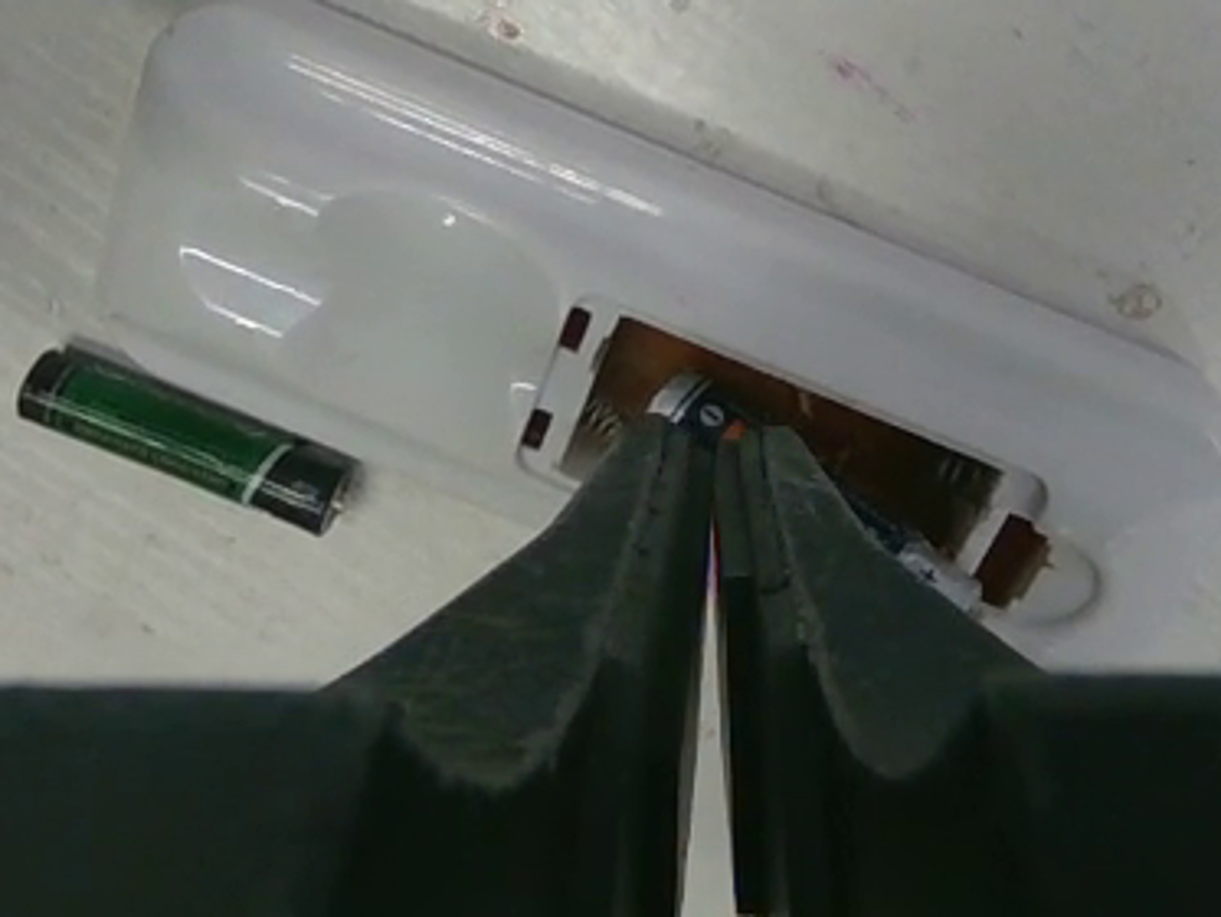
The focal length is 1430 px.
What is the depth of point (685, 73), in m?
0.17
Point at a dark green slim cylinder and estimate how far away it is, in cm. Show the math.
Location: (86, 397)
Endpoints: (30, 374), (341, 497)
Apparent span = sqrt((341 - 30)**2 + (497 - 374)**2) = 334 px
Physical span ~ 4.3 cm
Depth = focal length * physical span / apparent span = 1430 * 4.3 / 334 = 18.4 cm
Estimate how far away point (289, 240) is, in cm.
15.6
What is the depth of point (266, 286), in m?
0.16
